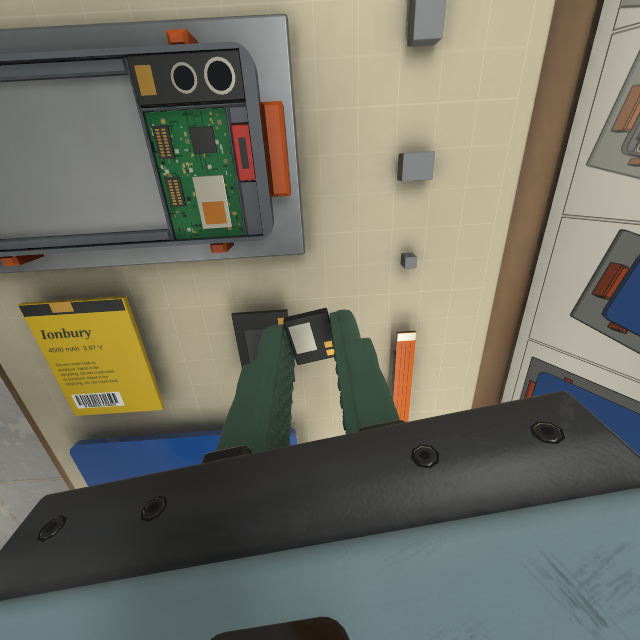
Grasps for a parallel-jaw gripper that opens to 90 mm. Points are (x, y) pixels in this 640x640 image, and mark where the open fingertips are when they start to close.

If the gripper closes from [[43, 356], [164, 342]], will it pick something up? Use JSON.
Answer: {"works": true}

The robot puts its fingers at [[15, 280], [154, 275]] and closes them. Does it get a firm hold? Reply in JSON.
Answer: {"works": false, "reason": "slips"}

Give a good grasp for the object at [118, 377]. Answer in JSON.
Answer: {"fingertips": [[40, 357], [170, 349]]}

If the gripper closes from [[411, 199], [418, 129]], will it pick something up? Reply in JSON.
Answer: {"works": true}

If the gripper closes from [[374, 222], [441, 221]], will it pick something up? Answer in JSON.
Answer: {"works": false, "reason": "misses"}

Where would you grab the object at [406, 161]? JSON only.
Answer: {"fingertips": [[376, 167], [449, 165]]}

